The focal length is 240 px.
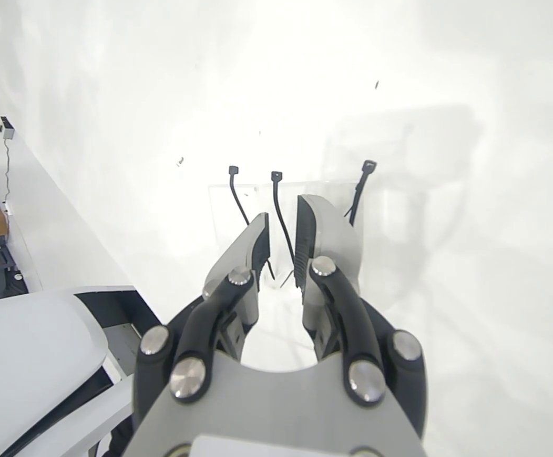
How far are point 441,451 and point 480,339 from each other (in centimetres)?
8.4

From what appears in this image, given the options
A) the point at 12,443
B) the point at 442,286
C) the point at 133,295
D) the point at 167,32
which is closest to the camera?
the point at 442,286

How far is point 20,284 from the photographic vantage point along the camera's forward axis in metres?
3.652

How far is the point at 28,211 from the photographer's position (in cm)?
275.7

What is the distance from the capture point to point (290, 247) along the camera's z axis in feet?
0.562

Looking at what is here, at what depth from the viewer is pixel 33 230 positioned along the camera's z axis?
282.6cm

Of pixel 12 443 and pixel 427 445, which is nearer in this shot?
pixel 427 445

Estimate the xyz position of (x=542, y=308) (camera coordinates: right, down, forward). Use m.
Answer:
(0.120, 0.036, 0.107)

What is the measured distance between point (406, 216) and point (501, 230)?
0.039 metres

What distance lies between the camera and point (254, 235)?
0.108 metres

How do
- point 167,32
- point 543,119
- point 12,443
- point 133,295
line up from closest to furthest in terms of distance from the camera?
point 543,119
point 167,32
point 12,443
point 133,295

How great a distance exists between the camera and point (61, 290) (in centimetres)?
38.7

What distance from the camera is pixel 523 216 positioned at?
101mm

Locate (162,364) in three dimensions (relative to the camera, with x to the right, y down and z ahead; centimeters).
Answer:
(-3.2, 3.7, 6.9)

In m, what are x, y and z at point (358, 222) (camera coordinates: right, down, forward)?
(0.049, -0.004, 0.140)

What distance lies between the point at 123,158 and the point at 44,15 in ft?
0.671

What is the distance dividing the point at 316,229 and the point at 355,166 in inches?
2.18

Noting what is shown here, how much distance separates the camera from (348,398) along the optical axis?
0.057m

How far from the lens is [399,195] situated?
124mm

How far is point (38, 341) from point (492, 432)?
464 mm

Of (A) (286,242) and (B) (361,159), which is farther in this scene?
(A) (286,242)

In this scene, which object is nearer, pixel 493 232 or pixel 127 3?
pixel 493 232

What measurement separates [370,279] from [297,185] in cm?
7.6
